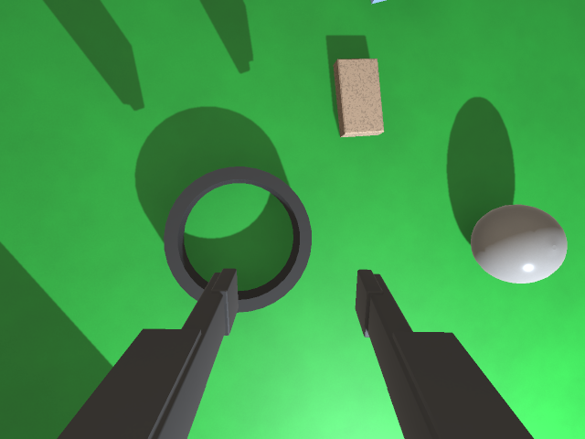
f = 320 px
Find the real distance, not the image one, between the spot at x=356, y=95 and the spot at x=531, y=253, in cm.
15.5 centimeters

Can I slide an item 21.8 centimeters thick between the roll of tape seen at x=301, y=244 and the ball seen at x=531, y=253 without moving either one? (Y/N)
N

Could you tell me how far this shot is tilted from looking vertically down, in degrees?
10°

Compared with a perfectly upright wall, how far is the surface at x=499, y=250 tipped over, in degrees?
26°

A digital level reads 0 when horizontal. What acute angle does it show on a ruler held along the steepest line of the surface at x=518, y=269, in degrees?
51°

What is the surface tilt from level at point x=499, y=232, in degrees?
66°

